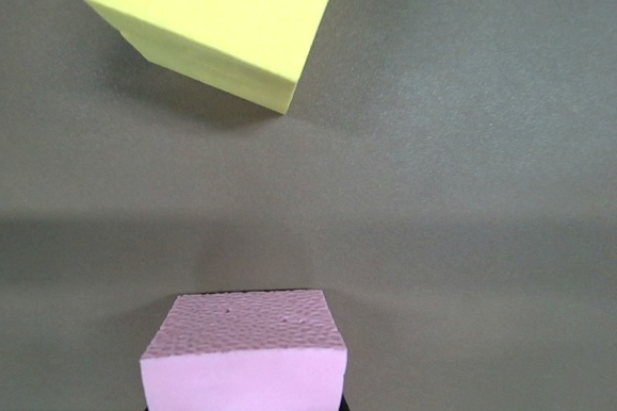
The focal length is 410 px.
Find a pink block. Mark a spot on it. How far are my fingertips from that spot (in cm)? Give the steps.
Where the fingertips would meet: pixel (251, 393), depth ≈ 16.4 cm
Pink block: pixel (244, 368), depth ≈ 11.5 cm
Ahead = object depth - fingertip depth = 11.5 - 16.4 = -4.9 cm
Right of the fingertips ≈ 0.1 cm
Down from the fingertips ≈ -2.5 cm
Distance = sqrt(ahead^2 + right^2 + down^2) = sqrt((-4.9)^2 + 0.1^2 + (-2.5)^2) = 5.5 cm
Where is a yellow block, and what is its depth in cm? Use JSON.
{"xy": [241, 39], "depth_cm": 10.7}
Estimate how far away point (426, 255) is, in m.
0.181
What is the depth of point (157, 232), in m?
0.176
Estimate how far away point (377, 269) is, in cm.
18.1
